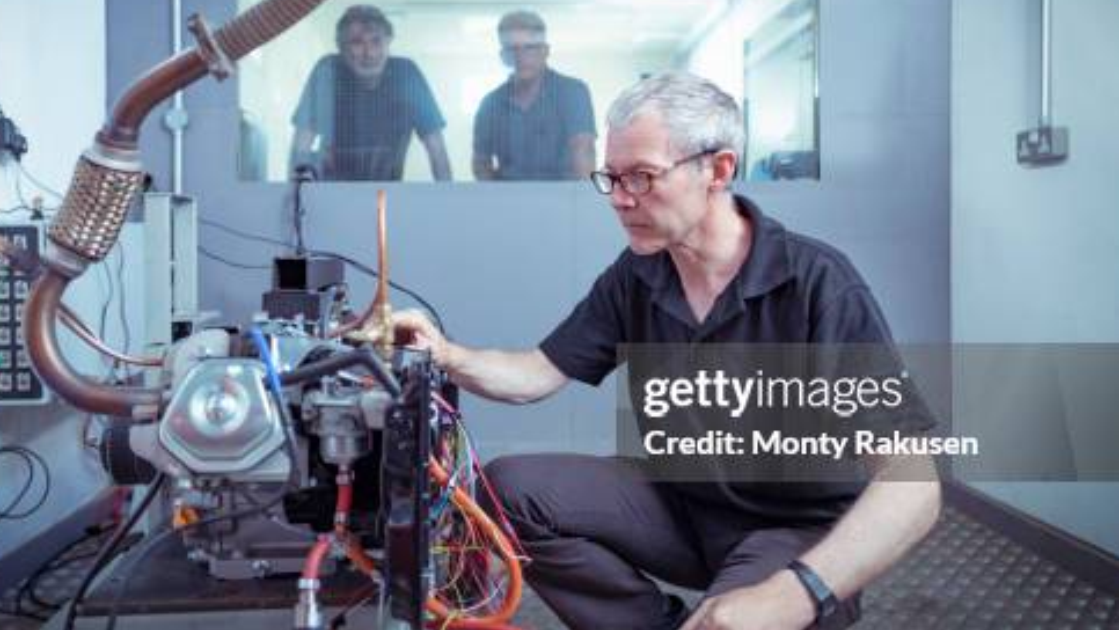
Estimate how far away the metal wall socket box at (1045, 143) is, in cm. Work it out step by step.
Endpoints: (1015, 145), (1069, 145)
Physical span ≈ 14.1 cm
Span in pixels = 1069 − 1015 = 54 px
Focal length ≈ 820 px
Distance from the camera = focal length × physical span ÷ span in pixels = 820 × 14.1 ÷ 54 = 214.1 cm
